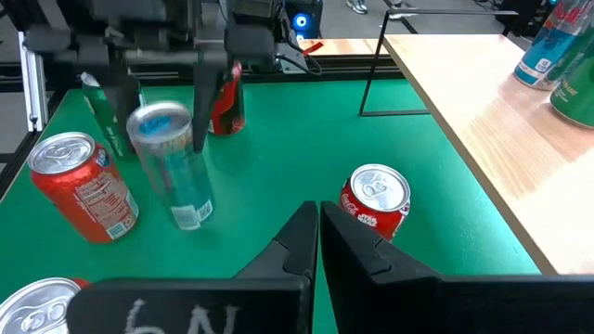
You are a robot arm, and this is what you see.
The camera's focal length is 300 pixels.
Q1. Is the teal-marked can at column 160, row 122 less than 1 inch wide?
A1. No.

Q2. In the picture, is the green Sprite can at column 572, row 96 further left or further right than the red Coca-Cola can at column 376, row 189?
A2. Right.

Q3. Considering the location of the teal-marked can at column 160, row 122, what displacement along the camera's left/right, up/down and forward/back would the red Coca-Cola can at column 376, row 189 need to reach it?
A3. Left 7.3 inches, up 2.3 inches, back 0.8 inches.

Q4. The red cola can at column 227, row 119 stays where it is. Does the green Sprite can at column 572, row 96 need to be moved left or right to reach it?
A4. Left.

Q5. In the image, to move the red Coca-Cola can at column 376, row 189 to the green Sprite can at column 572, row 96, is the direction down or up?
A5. Up.

